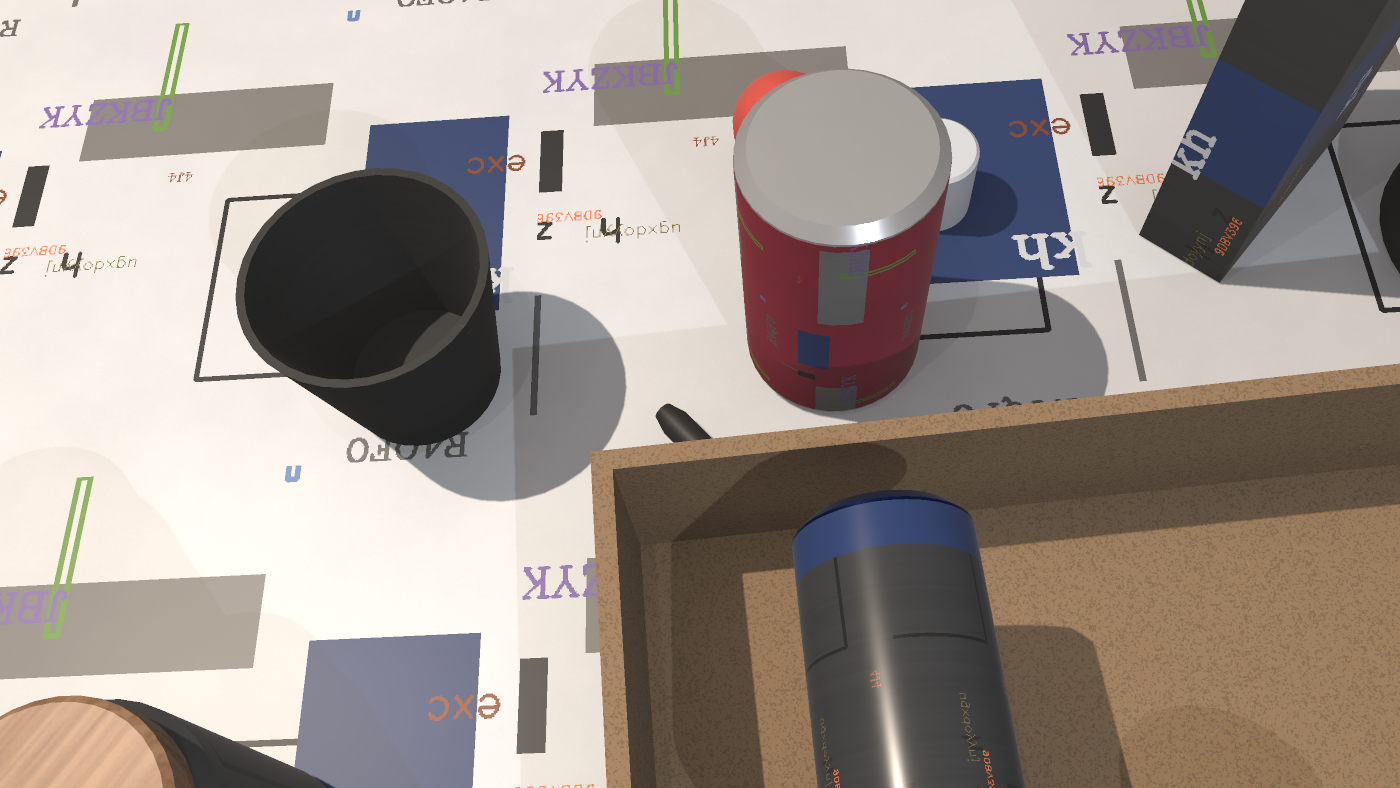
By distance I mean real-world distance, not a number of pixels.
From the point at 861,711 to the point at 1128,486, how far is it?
6.72 inches

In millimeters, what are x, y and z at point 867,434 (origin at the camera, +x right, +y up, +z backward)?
(52, -12, -371)

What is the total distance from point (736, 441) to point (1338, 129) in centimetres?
29.2

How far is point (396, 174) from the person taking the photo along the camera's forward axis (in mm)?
426

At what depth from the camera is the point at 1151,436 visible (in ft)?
1.26

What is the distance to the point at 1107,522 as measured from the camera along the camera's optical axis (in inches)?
16.83

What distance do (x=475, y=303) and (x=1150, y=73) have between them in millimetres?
311

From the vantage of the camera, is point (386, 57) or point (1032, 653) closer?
point (1032, 653)

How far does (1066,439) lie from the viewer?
0.38 m

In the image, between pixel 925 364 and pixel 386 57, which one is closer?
pixel 925 364

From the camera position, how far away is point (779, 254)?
14.46 inches

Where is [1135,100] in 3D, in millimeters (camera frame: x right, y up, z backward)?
(185, 124, -511)

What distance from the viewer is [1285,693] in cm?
39.7

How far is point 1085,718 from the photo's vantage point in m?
0.40

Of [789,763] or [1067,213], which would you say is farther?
[1067,213]

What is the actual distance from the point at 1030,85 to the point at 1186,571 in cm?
22.0

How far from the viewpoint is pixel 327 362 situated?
456 mm
